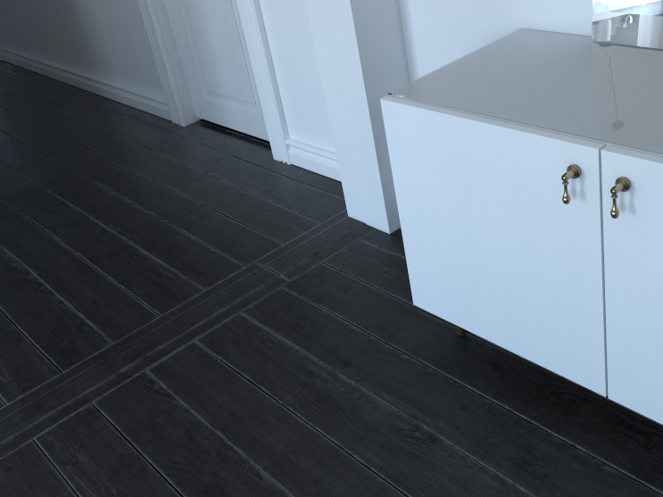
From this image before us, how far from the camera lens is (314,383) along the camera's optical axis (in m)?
2.17

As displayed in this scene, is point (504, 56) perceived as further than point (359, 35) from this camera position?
Yes

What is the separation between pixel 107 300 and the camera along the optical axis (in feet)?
8.97

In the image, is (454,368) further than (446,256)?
Yes

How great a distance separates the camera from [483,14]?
2.23m

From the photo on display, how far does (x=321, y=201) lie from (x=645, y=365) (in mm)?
1666

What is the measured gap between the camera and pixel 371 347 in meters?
2.25

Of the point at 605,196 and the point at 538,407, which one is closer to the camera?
the point at 605,196

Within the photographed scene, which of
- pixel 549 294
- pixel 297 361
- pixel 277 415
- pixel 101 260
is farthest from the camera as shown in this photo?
pixel 101 260

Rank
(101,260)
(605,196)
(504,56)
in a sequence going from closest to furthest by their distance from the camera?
(605,196), (101,260), (504,56)

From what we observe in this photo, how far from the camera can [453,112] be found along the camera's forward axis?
1717 mm

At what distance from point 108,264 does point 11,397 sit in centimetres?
70

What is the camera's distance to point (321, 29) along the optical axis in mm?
2516

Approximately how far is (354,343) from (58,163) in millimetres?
2296

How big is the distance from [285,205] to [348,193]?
13.8 inches

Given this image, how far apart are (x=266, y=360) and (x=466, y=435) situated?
65 cm

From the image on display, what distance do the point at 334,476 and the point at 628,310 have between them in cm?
78

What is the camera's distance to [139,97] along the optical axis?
4.40 meters

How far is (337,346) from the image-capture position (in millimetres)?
2284

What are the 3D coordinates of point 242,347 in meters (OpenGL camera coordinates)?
(-0.26, -0.29, -2.36)

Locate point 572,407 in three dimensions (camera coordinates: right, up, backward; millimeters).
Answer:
(581, -381, -1915)

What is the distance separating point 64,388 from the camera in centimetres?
235

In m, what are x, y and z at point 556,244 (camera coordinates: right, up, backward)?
(0.47, 0.01, -1.65)
